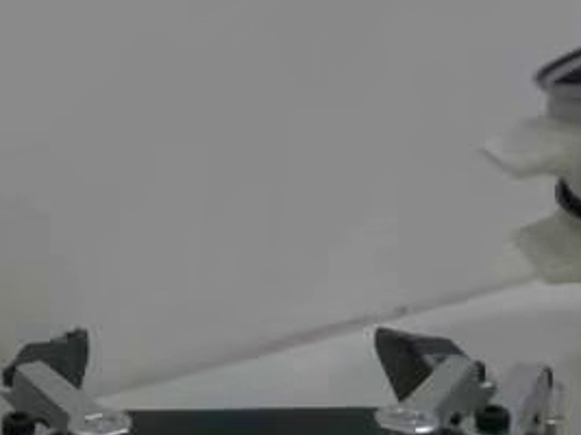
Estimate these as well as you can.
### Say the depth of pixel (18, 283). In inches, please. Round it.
It's roughly 28in from the lens.

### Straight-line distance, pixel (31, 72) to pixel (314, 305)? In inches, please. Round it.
About 14in.

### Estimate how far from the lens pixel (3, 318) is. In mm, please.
About 728mm from the camera.

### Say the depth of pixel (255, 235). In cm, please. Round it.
71cm or so.

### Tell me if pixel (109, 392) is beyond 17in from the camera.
yes

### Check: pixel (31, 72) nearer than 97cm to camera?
yes

